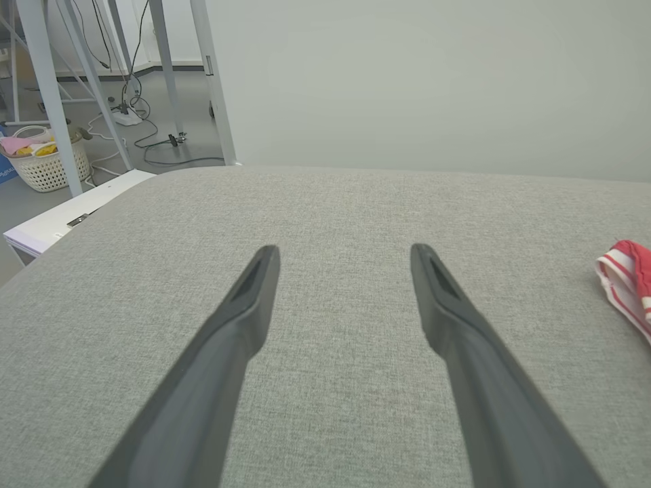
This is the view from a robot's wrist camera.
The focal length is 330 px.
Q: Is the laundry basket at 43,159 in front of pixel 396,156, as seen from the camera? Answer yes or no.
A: No
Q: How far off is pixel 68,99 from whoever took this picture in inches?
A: 85.9 inches
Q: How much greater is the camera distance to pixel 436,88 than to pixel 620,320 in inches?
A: 13.5 inches
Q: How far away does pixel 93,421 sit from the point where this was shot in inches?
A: 7.4 inches
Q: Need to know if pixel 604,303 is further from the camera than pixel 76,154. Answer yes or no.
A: No
